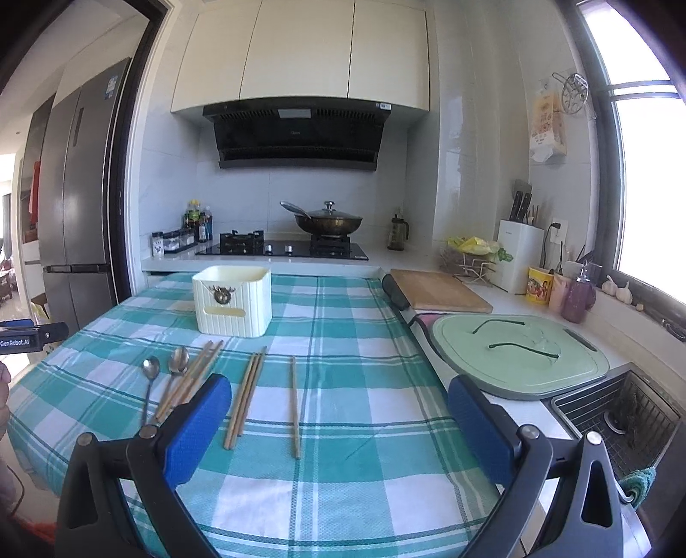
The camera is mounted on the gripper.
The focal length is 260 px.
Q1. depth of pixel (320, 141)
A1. roughly 118.2 cm

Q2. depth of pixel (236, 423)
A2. roughly 30.4 cm

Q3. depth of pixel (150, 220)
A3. roughly 94.7 cm

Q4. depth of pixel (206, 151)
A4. roughly 128.4 cm

